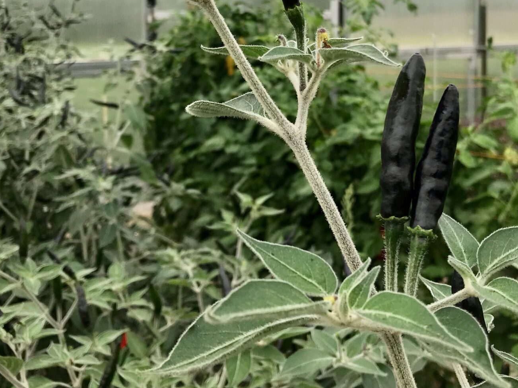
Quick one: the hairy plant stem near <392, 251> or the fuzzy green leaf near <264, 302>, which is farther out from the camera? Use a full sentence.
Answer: Seen from the camera, of the fuzzy green leaf near <264, 302> and the hairy plant stem near <392, 251> the further one is the hairy plant stem.
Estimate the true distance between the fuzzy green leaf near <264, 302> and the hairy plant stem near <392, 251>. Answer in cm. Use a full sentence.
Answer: Between the fuzzy green leaf near <264, 302> and the hairy plant stem near <392, 251>, the distance is 6.3 cm.
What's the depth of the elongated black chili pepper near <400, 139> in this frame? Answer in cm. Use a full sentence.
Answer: Along the camera's viewing axis, the elongated black chili pepper near <400, 139> is 29.4 cm out.
